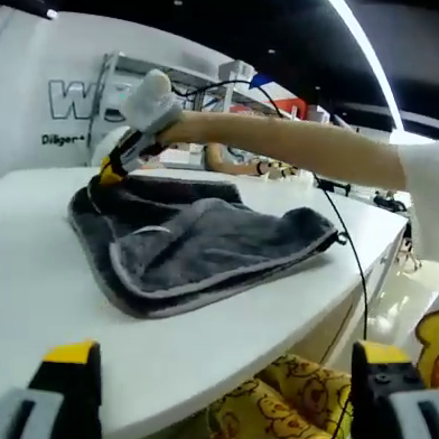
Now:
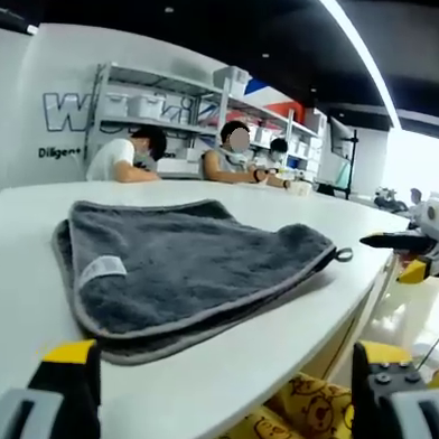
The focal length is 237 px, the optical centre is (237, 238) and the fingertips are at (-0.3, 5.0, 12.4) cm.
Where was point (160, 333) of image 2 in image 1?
[183, 293]
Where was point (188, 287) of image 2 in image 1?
[204, 254]
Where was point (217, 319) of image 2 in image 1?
[234, 281]
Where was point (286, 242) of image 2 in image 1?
[293, 222]
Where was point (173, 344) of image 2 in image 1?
[194, 300]
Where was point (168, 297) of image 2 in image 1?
[187, 261]
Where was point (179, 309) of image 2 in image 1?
[199, 271]
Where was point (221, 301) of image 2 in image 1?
[236, 266]
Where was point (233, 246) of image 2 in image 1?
[243, 225]
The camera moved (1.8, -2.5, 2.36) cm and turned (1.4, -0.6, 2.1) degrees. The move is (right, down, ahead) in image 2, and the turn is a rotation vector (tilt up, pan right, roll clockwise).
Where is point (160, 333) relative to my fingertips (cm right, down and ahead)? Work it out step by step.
In image 1: (183, 293)
Lens distortion: too large to triangulate
Depth ≈ 16.4 cm
Right of the camera ≈ -5.9 cm
Down from the camera ≈ 7.2 cm
From the fingertips = (right, down, depth) - fingertips = (-5.9, 7.2, 16.4) - (-0.3, 5.0, 12.4) = (-5.6, 2.2, 4.0) cm
Would the fingertips close on that exact spot? no
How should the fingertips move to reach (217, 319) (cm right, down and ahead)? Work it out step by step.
In image 1: (234, 281)
Lens distortion: too large to triangulate
Depth ≈ 20.5 cm
Right of the camera ≈ -1.8 cm
Down from the camera ≈ 7.4 cm
From the fingertips = (right, down, depth) - fingertips = (-1.8, 7.4, 20.5) - (-0.3, 5.0, 12.4) = (-1.5, 2.4, 8.1) cm
Would the fingertips close on that exact spot? no
